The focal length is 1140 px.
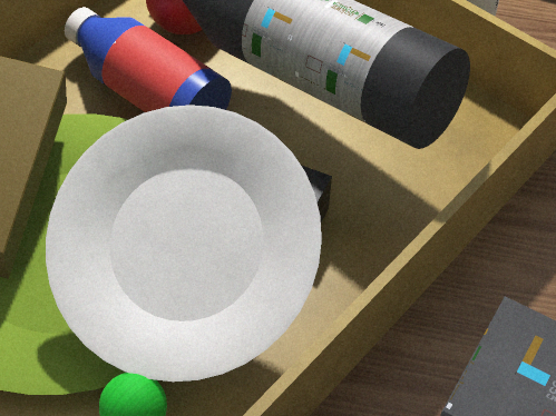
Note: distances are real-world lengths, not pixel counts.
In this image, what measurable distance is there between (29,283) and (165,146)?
0.14 m

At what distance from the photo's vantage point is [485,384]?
0.54m

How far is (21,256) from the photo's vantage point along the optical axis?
82.0cm

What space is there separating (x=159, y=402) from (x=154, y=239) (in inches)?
4.25

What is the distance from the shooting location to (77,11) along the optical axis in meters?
0.92

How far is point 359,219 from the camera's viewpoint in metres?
0.85

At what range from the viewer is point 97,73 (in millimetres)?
901

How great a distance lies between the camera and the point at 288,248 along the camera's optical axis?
2.418 feet

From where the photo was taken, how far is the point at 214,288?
29.36 inches

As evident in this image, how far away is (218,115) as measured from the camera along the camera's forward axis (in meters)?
0.76

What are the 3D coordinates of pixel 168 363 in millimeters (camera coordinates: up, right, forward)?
(-99, -69, 729)

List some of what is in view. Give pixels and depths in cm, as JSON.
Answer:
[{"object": "ball", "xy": [133, 406], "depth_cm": 71.0}, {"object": "bottle", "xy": [316, 40], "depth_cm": 79.2}]

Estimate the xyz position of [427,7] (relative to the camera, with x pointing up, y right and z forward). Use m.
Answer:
(0.165, 0.123, 0.926)
